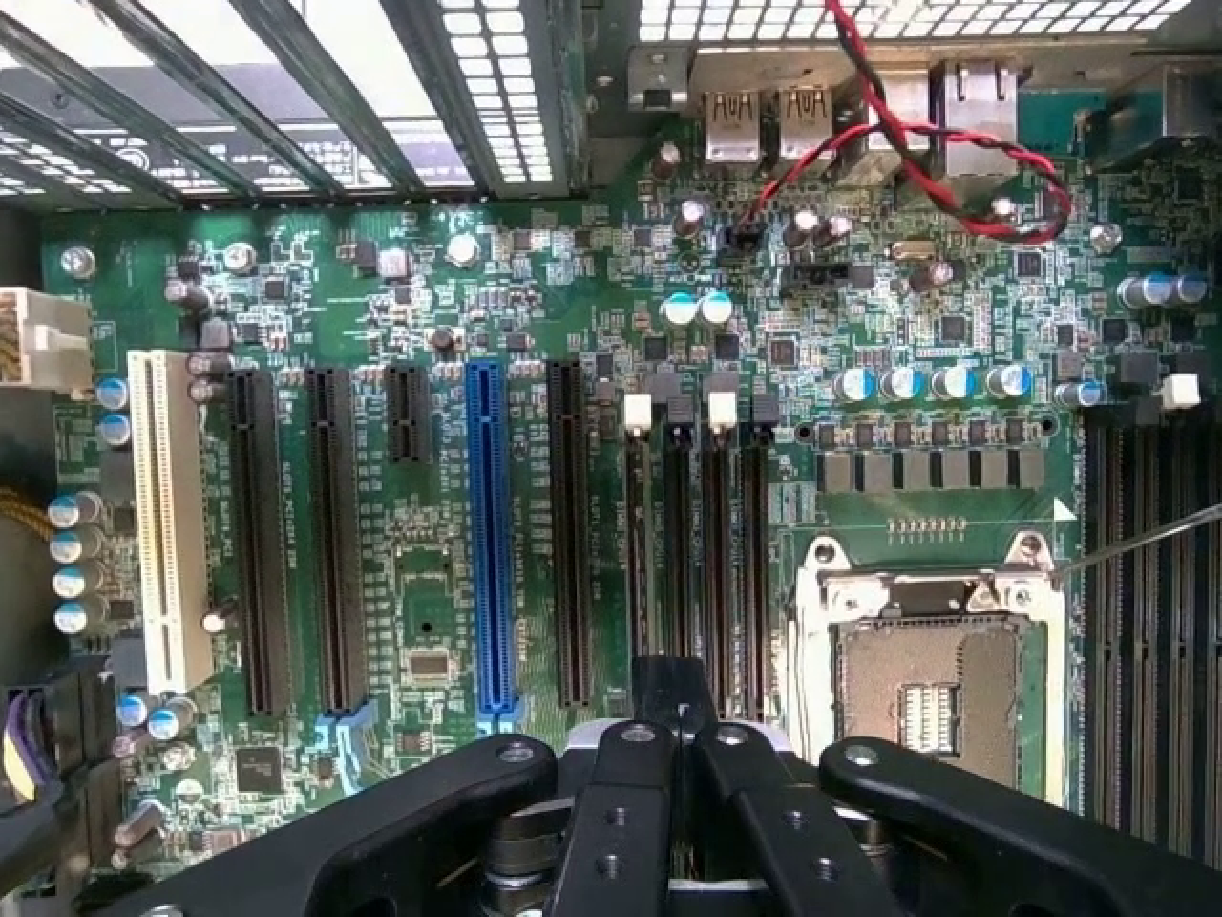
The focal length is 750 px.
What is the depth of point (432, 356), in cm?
19.8
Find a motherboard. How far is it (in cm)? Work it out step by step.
Location: (430, 463)
Edges: (66, 521), (1087, 449)
Apparent span = √((1087 - 66)² + (521 - 449)²) = 1024 px
Physical span ≈ 26.9 cm
Distance = focal length · physical span / apparent span = 750 · 26.9 / 1024 = 19.7 cm
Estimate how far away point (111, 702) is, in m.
0.196
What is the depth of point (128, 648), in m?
0.195
